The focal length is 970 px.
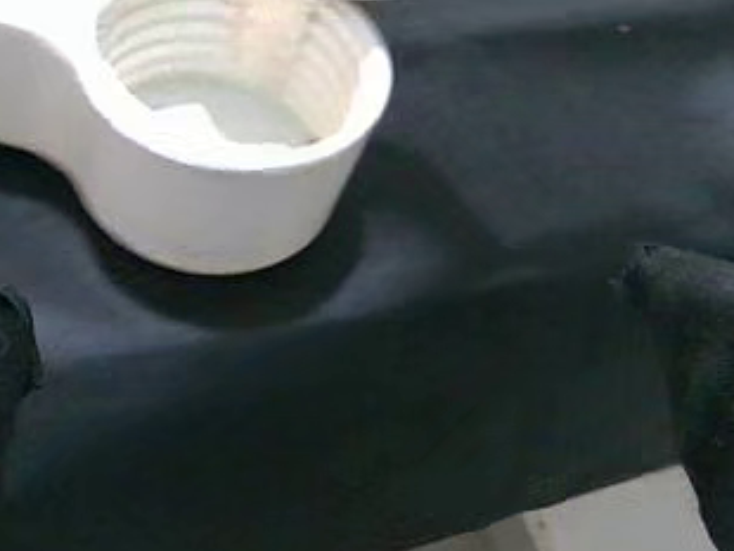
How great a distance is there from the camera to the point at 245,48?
197mm

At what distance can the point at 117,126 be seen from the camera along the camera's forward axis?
0.160 m

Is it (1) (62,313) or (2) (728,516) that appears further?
(1) (62,313)

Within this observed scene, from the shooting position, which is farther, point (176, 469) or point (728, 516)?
point (176, 469)

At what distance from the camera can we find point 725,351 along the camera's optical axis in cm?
9.1

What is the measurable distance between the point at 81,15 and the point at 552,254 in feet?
0.365

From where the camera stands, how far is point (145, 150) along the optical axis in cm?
15.9

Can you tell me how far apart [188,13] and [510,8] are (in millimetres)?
107

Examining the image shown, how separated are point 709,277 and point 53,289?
0.396 feet

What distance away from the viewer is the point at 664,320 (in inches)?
4.03

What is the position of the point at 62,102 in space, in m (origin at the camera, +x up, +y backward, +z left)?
(0.032, -0.171, 0.056)

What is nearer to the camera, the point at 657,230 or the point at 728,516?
the point at 728,516

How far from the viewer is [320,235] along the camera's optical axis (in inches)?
7.87

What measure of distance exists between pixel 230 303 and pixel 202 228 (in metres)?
0.020

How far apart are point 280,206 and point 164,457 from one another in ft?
0.181

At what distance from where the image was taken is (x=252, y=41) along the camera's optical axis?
0.195 meters

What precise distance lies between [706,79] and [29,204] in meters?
0.185

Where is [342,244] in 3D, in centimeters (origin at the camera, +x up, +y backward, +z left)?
(0.7, -20.0, 0.5)

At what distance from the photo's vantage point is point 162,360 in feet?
0.582

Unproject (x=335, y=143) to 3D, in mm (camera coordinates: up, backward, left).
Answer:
(23, -168, 6)

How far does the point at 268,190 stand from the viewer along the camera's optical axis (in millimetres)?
167
